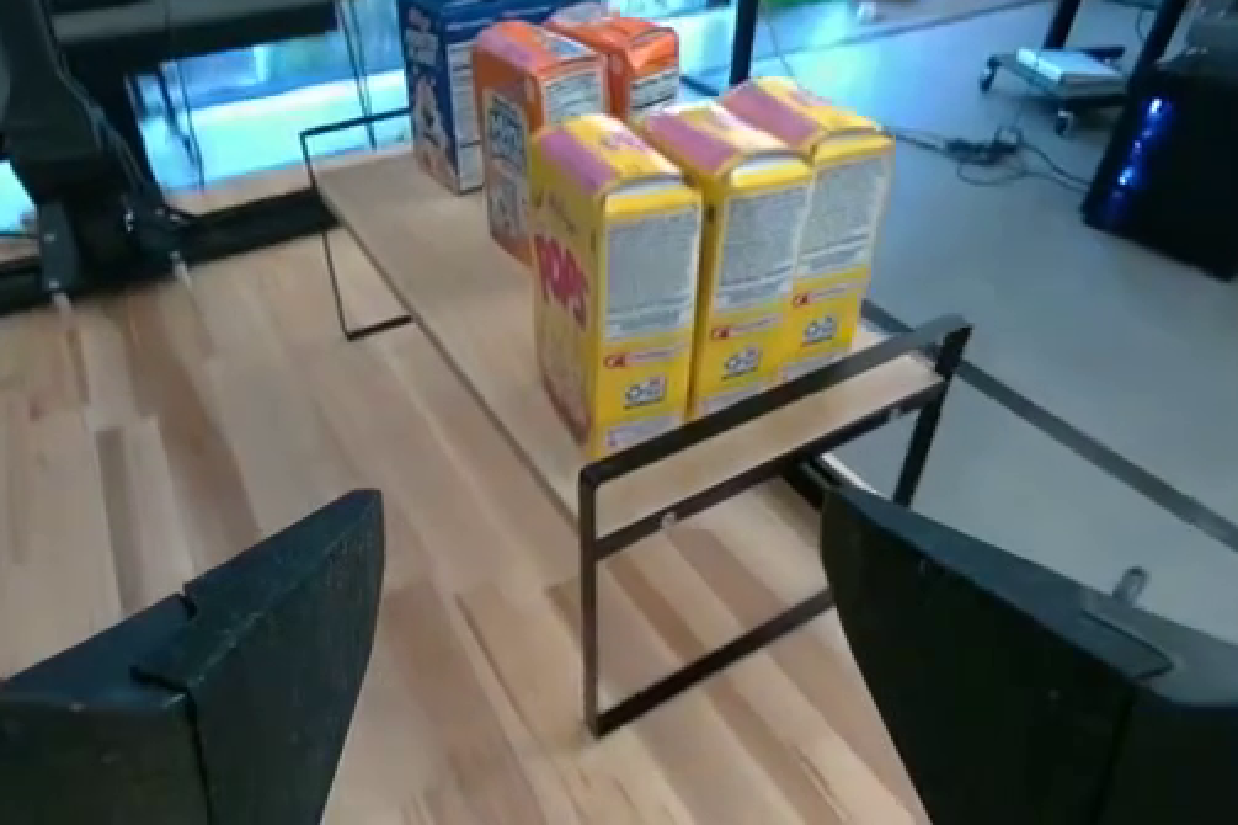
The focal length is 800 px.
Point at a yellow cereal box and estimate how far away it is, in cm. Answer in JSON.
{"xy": [825, 131], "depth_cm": 29.8}
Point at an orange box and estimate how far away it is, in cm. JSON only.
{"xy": [535, 70], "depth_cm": 38.8}
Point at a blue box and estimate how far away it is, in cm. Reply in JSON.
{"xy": [449, 8], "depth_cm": 48.7}
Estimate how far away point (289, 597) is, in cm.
7.5
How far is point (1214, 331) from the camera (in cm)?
206.5
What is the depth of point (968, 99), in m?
3.262
